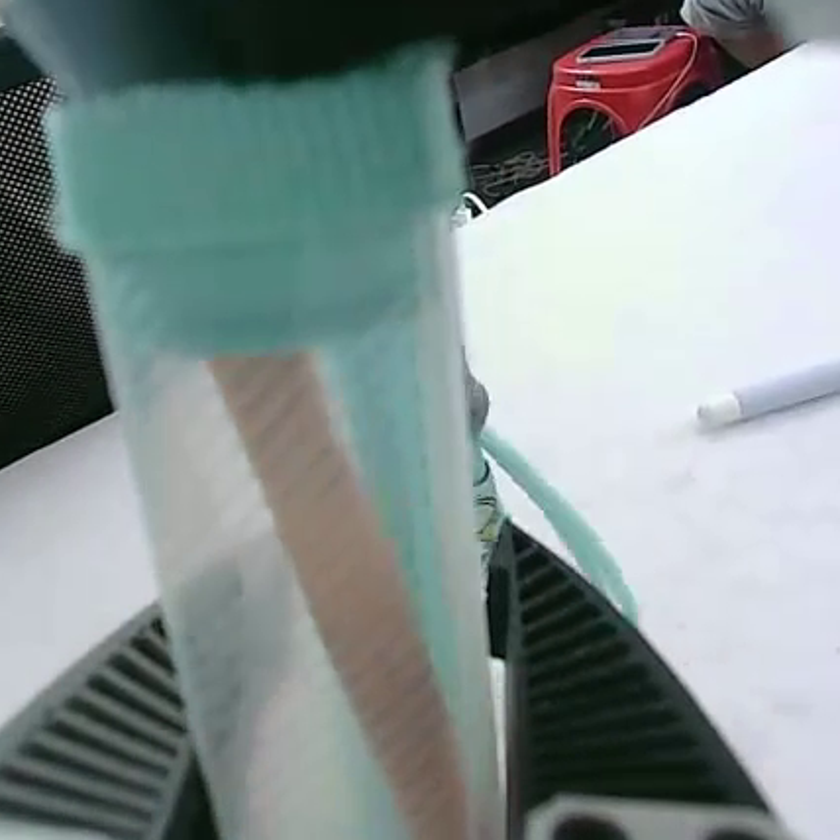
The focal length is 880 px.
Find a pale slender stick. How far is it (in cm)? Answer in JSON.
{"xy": [328, 526], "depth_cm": 10.3}
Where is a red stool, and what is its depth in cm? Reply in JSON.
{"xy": [634, 75], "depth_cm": 190.8}
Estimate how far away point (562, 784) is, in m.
0.11
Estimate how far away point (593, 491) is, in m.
0.35
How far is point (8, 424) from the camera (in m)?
0.77
